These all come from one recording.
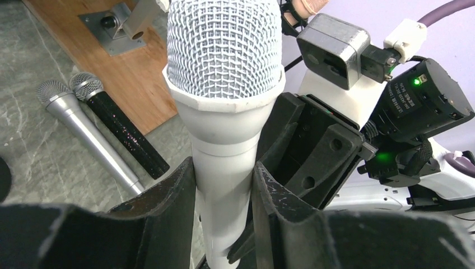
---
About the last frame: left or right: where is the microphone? left
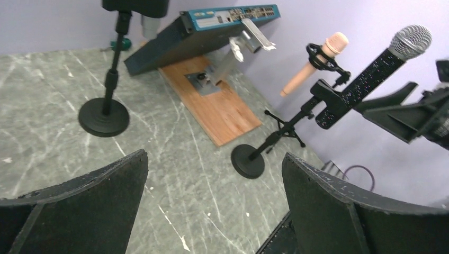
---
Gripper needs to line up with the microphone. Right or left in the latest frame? right
